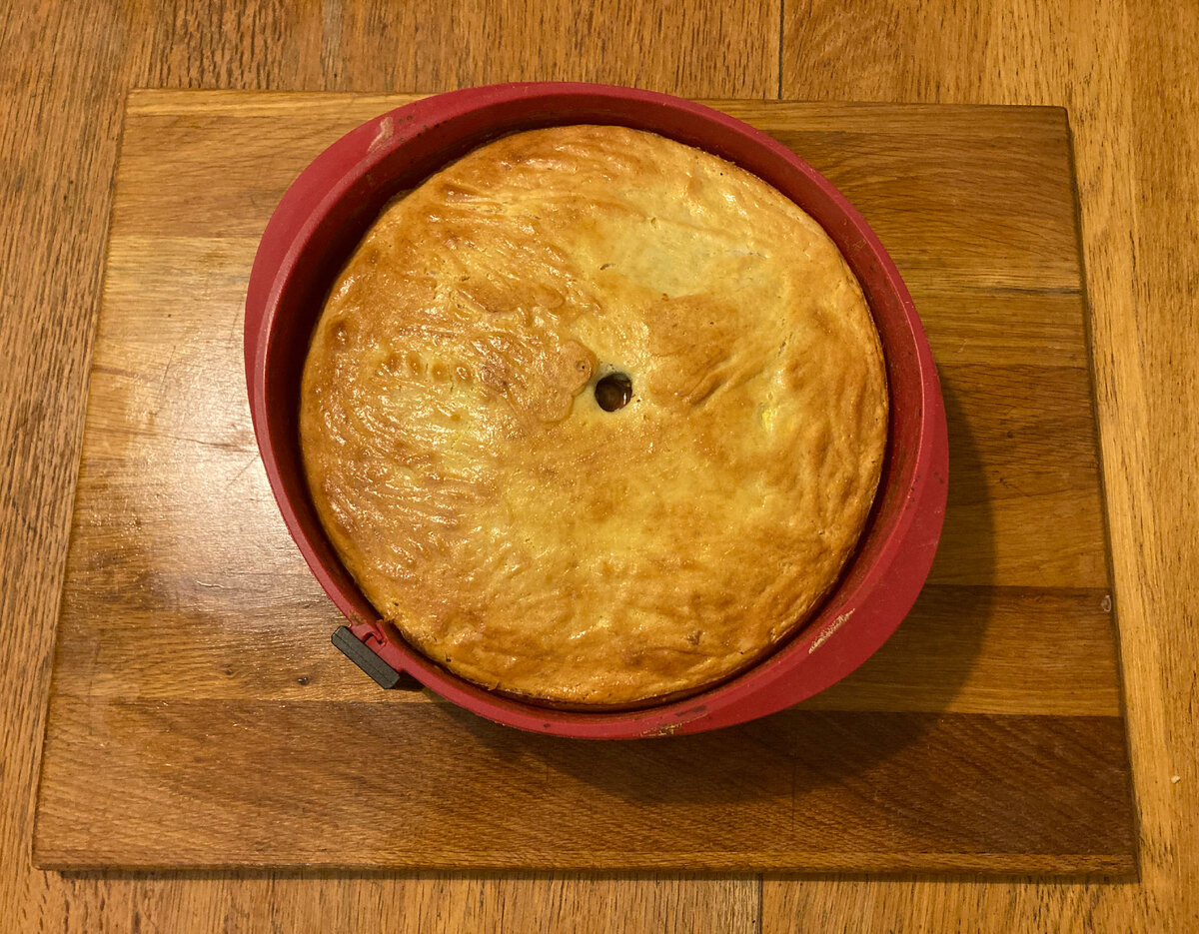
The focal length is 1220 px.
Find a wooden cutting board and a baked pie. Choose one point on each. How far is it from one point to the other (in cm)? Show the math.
Wooden cutting board: pixel (454, 788), depth ≈ 53.8 cm
Baked pie: pixel (593, 419), depth ≈ 47.9 cm
Difference in the image plane ≈ 17.2 cm
Depth difference = 53.8 - 47.9 = 5.9 cm
Distance = sqrt(difference in the image plane^2 + depth difference^2) = sqrt(17.2^2 + 5.9^2) = 18.2 cm
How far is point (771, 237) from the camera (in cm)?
50.4
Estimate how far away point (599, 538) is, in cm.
47.4
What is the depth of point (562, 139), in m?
0.513
